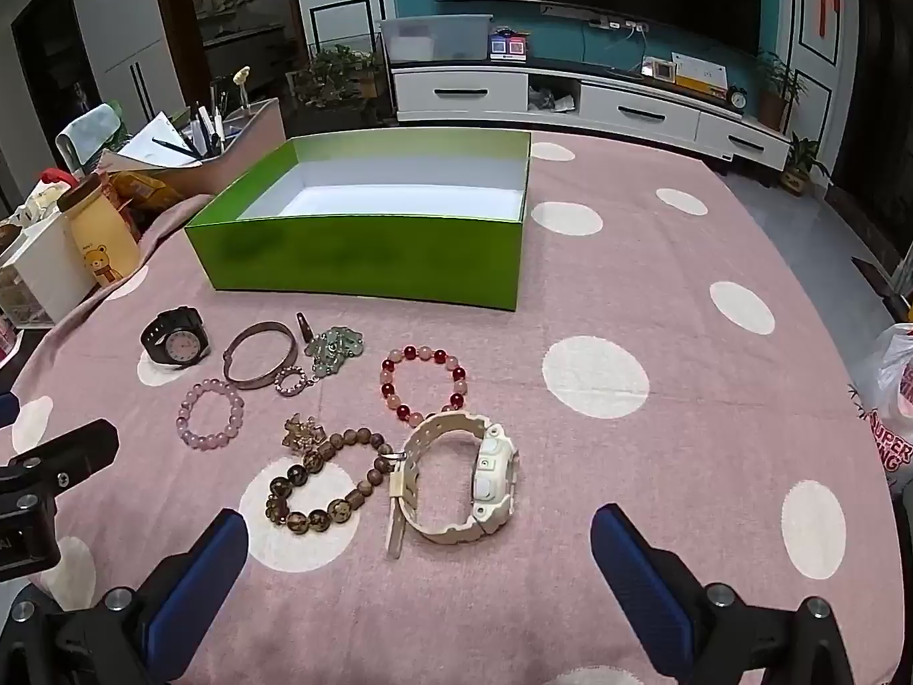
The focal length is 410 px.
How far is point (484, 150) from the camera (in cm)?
36.8
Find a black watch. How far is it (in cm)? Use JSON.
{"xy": [173, 340], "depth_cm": 26.7}
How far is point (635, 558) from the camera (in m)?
0.083
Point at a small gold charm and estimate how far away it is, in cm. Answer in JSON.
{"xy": [302, 433], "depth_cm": 22.9}
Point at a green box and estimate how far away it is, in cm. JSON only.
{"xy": [392, 198], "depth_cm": 40.6}
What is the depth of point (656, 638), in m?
0.067
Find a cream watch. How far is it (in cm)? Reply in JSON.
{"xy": [499, 458], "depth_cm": 17.5}
